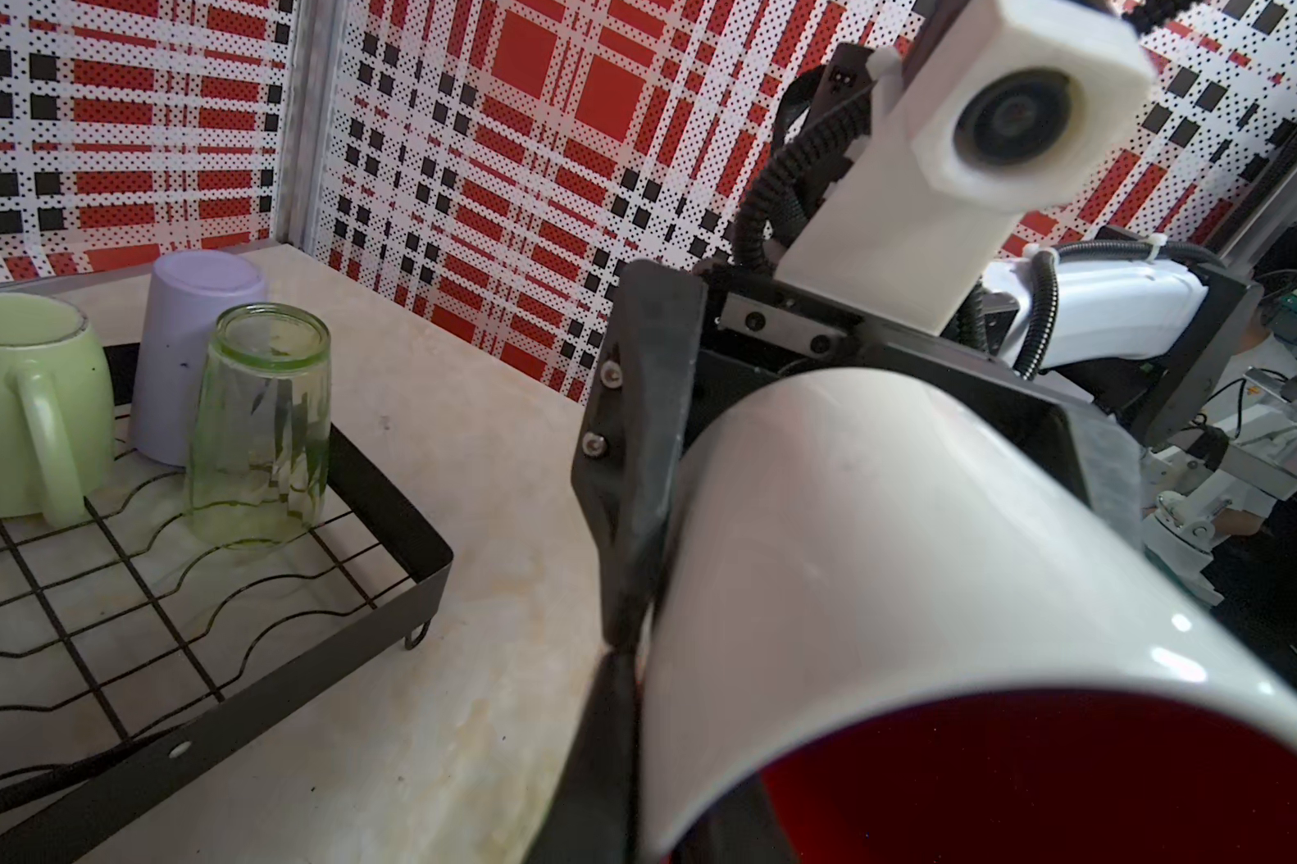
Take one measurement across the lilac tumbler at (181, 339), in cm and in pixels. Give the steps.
True size ≈ 14.7 cm
Endpoints: (131, 442), (225, 252)
Size in pixels = √((225 - 131)² + (442 - 252)²) = 212 px
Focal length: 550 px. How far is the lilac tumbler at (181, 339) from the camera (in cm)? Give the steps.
Depth = focal length · true size / size in pixels = 550 · 14.7 / 212 = 38.1 cm
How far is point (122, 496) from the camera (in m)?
0.37
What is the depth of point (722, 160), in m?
0.65
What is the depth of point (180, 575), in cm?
35.1
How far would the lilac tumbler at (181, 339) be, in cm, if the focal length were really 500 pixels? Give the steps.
Depth = focal length · true size / size in pixels = 500 · 14.7 / 212 = 34.7 cm
